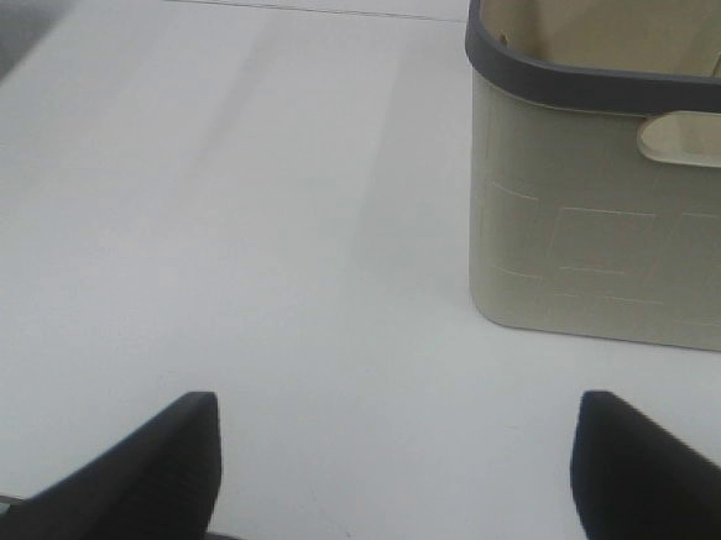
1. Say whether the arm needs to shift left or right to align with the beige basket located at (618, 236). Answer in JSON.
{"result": "right"}
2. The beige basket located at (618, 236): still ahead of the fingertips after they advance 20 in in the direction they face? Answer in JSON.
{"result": false}
